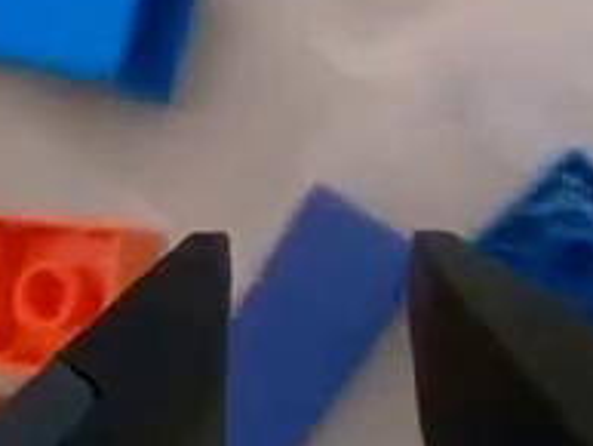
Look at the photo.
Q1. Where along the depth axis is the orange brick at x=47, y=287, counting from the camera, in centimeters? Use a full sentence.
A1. In this image, the depth of the orange brick at x=47, y=287 is roughly 20.5 centimeters.

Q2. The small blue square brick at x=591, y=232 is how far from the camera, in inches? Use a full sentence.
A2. The small blue square brick at x=591, y=232 has a depth from the camera of 7.0 inches.

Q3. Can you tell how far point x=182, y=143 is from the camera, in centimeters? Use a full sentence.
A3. Looking through the camera, point x=182, y=143 is about 21.9 centimeters away.

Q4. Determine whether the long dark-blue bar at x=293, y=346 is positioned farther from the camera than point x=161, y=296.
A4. yes

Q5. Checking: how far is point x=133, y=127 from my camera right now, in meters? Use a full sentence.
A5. The distance from the camera to point x=133, y=127 is 0.221 meters.

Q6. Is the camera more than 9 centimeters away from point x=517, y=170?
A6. yes

